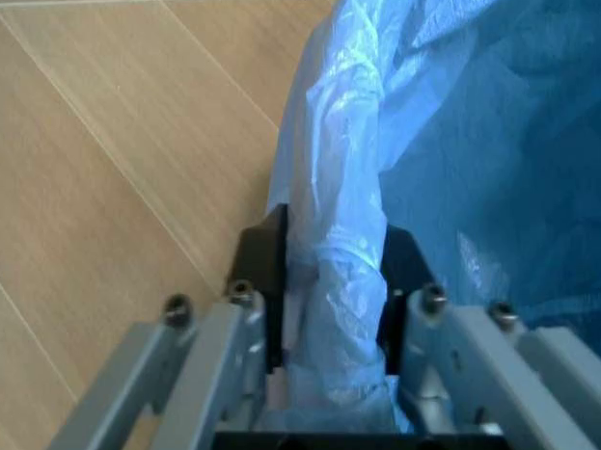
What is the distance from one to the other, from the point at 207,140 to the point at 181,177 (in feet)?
0.132

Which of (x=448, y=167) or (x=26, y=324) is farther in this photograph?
(x=26, y=324)

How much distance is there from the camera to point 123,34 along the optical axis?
0.342m

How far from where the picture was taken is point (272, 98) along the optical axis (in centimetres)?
34.0

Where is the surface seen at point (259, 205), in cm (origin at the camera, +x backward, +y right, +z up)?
(-32.1, -4.3, 1.5)

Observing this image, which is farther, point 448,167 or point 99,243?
point 99,243

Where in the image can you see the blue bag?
(346,244)

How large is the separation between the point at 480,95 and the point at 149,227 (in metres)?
0.295

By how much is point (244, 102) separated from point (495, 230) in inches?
9.97

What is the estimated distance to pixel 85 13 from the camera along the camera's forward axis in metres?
0.344

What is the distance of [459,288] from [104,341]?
0.318 metres

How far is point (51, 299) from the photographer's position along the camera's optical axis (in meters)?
0.294

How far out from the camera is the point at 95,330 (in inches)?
11.49

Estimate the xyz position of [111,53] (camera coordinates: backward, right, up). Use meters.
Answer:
(-0.337, -0.209, 0.142)

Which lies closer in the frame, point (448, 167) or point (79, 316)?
point (448, 167)

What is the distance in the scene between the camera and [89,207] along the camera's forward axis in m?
0.310

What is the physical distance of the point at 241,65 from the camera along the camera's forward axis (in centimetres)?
34.2

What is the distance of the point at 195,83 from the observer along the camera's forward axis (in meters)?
0.336
